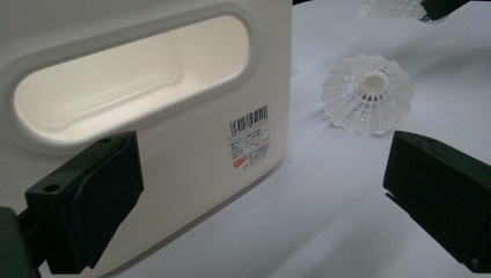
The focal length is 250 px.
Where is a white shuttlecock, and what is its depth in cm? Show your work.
Location: (367, 95)
Endpoints: (364, 135), (370, 56)
Size in the image = √((370 - 364)² + (135 - 56)²) = 79 px
Actual size ≈ 6.1 cm
Distance from the camera = focal length × actual size / size in the image = 250 × 6.1 / 79 = 19.3 cm
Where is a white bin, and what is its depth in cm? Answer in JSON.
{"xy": [166, 68], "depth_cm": 32.3}
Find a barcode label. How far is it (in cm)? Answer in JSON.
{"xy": [242, 124], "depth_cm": 13.4}
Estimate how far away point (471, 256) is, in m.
0.06
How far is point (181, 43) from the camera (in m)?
0.30
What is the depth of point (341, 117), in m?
0.21
